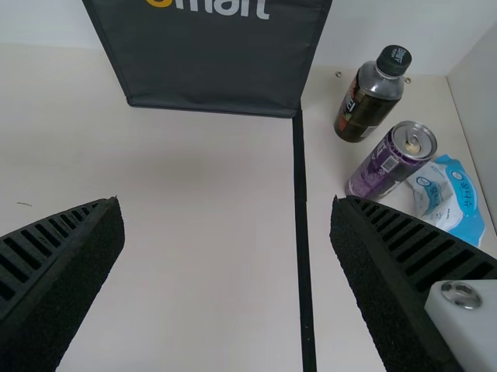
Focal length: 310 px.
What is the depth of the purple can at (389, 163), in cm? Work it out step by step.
True size ≈ 5.2 cm
Opposite edges: (374, 149), (405, 179)
Size in pixels = √((405 - 374)² + (179 - 149)²) = 43 px
Distance = focal length × true size / size in pixels = 310 × 5.2 / 43 = 37.5 cm
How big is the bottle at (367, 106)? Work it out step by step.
True size ≈ 16.3 cm
Opposite edges: (349, 141), (399, 46)
Size in pixels = √((399 - 349)² + (141 - 46)²) = 107 px
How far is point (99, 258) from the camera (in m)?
0.094
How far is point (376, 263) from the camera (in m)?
0.078
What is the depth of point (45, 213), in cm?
43.8
